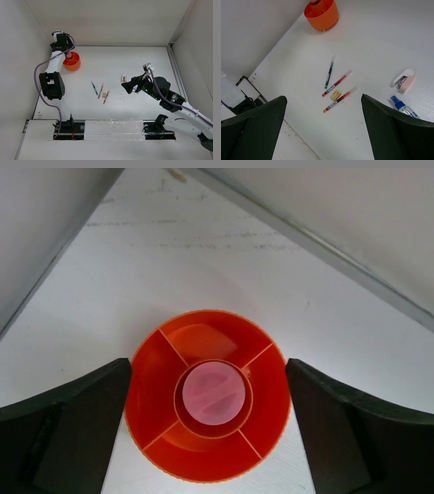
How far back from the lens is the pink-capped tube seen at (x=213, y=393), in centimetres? 19.7 cm
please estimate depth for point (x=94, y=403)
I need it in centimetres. 10.8 cm
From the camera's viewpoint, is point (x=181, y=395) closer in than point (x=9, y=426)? Nope
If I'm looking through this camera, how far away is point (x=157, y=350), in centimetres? 23.4 cm
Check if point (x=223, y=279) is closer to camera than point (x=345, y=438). Nope
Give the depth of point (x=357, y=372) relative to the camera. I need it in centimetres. 35.2 cm
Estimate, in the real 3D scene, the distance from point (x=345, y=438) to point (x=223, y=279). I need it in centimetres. 27.8 cm
